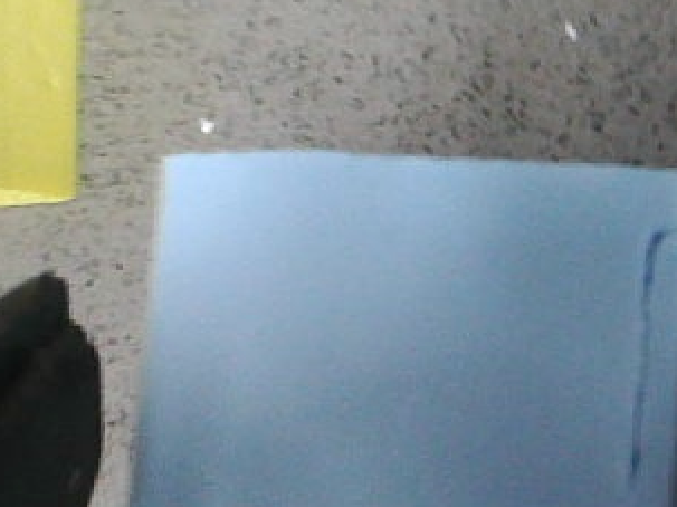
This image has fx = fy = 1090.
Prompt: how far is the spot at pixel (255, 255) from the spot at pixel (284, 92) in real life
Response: roughly 14.5 centimetres

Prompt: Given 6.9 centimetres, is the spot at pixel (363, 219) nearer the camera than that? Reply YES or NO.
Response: NO

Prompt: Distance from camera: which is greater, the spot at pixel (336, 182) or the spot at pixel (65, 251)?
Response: The spot at pixel (65, 251) is more distant.

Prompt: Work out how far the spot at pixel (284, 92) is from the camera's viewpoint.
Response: The camera is 25.4 centimetres from the spot at pixel (284, 92).

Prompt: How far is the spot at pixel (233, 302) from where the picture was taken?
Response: Roughly 11.5 centimetres from the viewpoint.

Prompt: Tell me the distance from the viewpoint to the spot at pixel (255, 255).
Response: About 11.5 centimetres from the camera.

